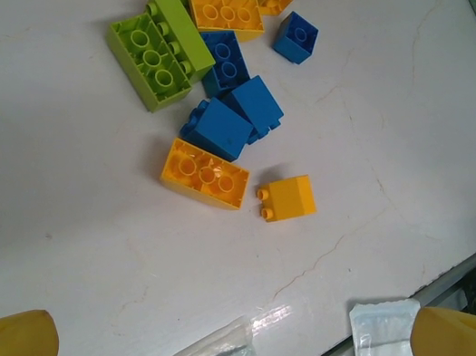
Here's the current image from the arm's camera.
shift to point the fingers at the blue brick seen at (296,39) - Right by 5.8 centimeters, then up by 6.0 centimeters.
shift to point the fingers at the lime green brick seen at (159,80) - Left by 5.3 centimeters, then up by 3.5 centimeters.
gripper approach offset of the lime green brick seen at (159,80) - 20.2 centimeters.
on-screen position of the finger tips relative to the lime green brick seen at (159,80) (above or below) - Below.
